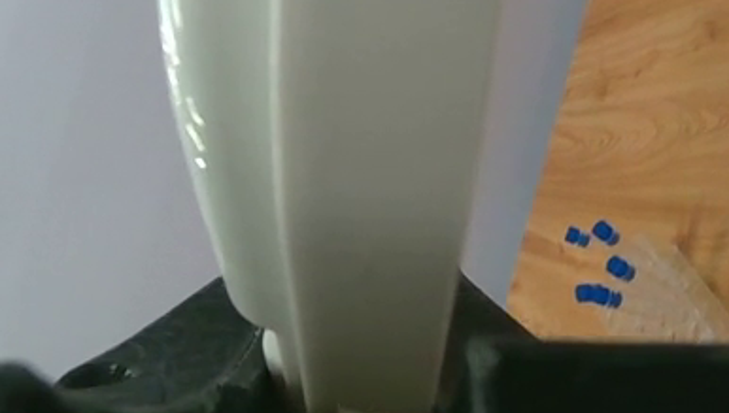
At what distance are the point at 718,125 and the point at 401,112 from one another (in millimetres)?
597

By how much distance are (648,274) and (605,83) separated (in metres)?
0.261

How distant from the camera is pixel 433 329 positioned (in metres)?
0.076

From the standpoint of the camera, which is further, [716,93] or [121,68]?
[121,68]

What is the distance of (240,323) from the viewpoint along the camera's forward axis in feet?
0.295

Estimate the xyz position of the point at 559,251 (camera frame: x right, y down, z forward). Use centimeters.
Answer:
(19.7, 4.4, 81.5)

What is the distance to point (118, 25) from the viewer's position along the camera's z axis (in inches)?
35.72

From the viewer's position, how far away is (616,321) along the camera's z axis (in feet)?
2.138

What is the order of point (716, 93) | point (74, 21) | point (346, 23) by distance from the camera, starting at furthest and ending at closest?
point (74, 21)
point (716, 93)
point (346, 23)

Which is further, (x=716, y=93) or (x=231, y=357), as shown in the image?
(x=716, y=93)

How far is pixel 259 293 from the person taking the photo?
3.12 inches

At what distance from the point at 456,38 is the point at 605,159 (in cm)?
74.2

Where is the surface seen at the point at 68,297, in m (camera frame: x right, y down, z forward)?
(-0.326, 0.098, 0.923)

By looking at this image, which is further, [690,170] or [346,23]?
[690,170]

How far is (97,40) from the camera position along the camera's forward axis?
35.63 inches

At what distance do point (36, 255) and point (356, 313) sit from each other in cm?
91.4

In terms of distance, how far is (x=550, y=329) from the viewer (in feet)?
2.592

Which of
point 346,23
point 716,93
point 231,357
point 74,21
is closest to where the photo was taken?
point 346,23

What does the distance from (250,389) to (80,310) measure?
91.1 cm

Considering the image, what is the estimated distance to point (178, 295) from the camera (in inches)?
37.08

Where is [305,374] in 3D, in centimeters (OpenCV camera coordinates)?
(-0.6, 1.6, 8.2)

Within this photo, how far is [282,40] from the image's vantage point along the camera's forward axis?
0.062 meters

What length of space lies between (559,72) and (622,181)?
0.296m
